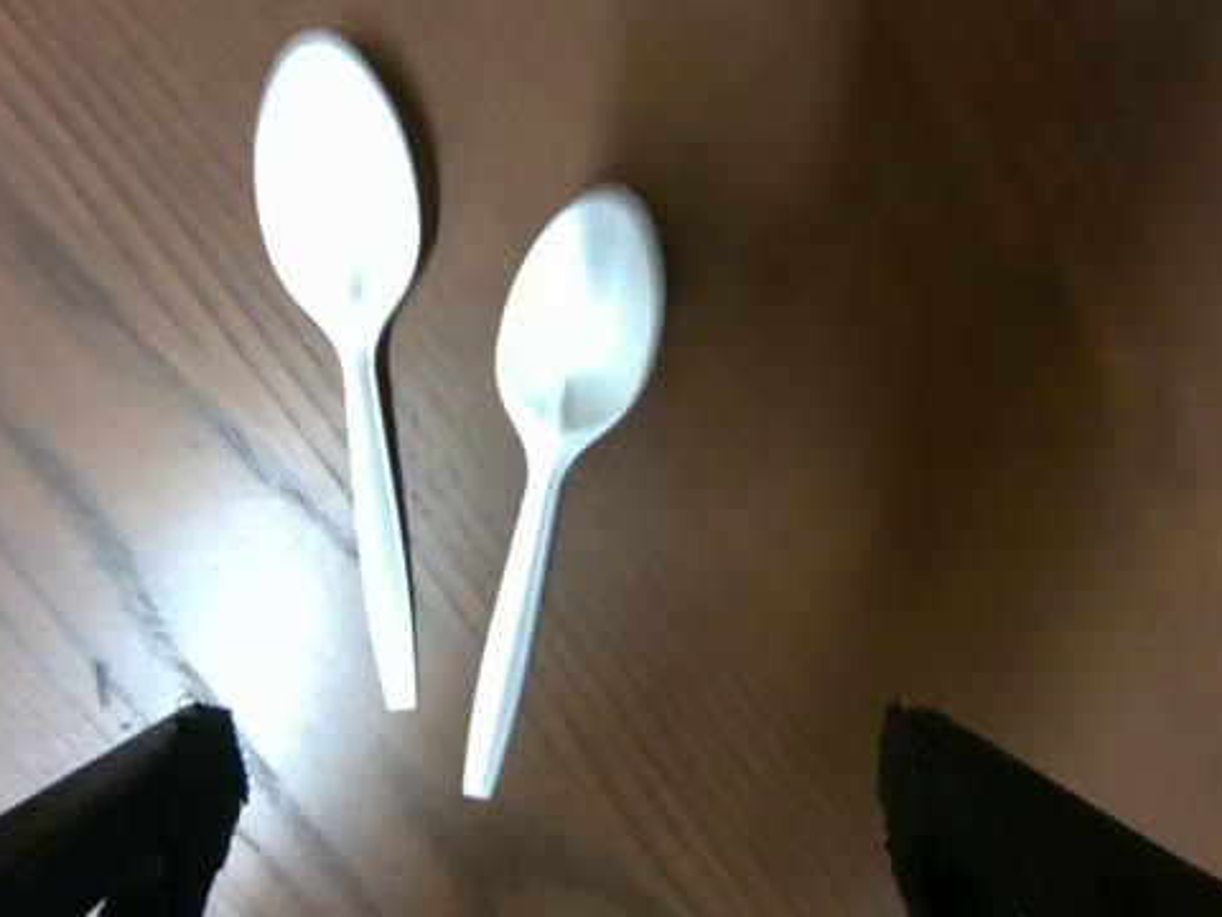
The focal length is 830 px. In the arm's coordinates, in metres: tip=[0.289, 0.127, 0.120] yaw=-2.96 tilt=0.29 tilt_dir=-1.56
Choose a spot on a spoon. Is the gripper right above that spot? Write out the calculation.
Spoon: pixel (581, 322)
Where the gripper would land: (522, 505)
Error right in the picture ≈ 0.015 m
Error up in the picture ≈ 0.047 m
Picture right, in the arm's axes = (cos(yaw), sin(yaw)) = (cos(-2.96), sin(-2.96)) = (-0.984, -0.181)
Picture up, in the arm's axes = (-sin(yaw), cos(yaw)) = (0.181, -0.984)
Move = error right * picture right + error up * picture up = 0.015 * (-0.984, -0.181) + 0.047 * (0.181, -0.984) = (-0.006, -0.049) m
Goal = tip + move = (0.289, 0.127) + (-0.006, -0.049) = (0.283, 0.078) m
Distance to move = sqrt((-0.006)^2 + (-0.049)^2) = 0.049 m
Lined up (within 0.02 m)? 0.049 >= 0.02, so no
